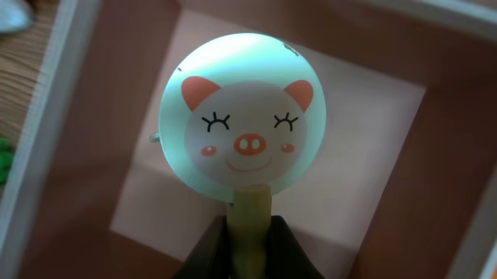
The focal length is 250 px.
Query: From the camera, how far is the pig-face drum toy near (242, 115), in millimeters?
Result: 70 mm.
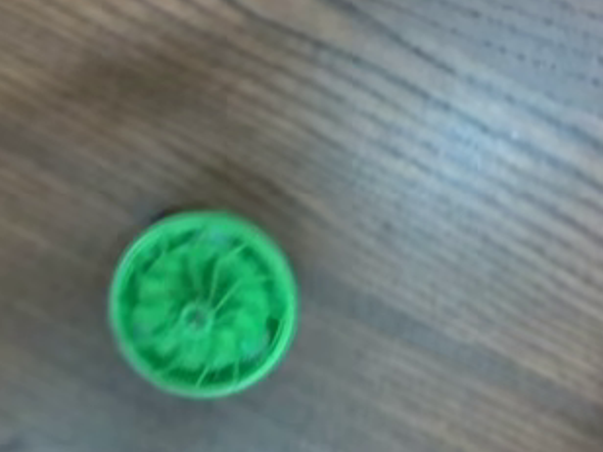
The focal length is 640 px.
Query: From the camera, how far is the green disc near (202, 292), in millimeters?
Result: 169 mm.
